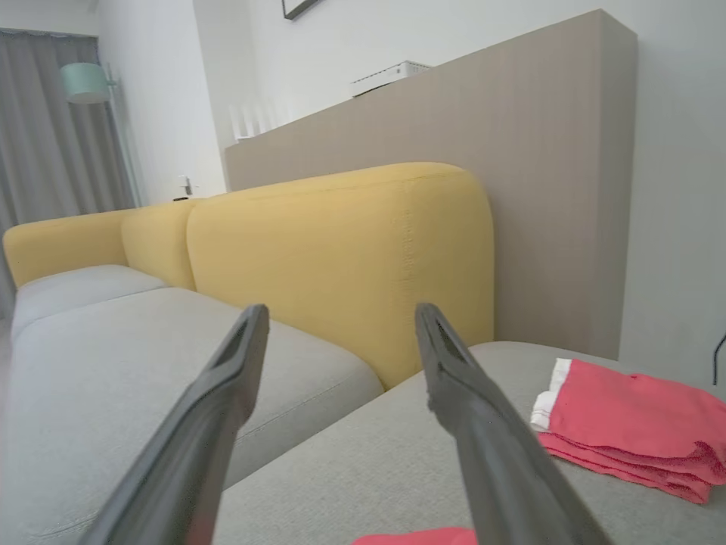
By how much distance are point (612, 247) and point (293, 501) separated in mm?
770

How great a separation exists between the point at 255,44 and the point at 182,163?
2.519ft

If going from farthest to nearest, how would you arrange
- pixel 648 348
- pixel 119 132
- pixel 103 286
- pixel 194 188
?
1. pixel 119 132
2. pixel 194 188
3. pixel 103 286
4. pixel 648 348

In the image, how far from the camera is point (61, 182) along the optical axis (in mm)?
2709

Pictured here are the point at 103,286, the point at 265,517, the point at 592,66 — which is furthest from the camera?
the point at 103,286

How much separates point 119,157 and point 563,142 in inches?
133.55

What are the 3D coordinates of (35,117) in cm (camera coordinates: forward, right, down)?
(256.4, -242.9, -115.9)

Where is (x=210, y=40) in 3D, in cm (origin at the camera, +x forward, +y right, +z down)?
(160.9, -67.2, -102.5)

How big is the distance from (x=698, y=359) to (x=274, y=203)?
1.02 meters

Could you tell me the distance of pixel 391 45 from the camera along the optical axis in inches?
46.03

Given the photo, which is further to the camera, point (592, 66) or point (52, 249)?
point (52, 249)

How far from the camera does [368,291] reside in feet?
2.31

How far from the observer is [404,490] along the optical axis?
1.044 feet

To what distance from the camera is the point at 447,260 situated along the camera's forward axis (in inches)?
27.33

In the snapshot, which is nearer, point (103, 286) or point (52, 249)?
point (103, 286)

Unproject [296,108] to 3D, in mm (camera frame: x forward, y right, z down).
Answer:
(1570, -280, -692)

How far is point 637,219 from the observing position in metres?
0.82

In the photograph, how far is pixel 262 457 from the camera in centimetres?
49.6

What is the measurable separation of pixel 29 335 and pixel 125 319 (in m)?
0.32

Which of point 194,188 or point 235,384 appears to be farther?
point 194,188

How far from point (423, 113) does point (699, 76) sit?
525mm

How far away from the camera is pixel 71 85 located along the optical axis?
2.35 metres

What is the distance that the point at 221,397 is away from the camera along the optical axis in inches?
2.74
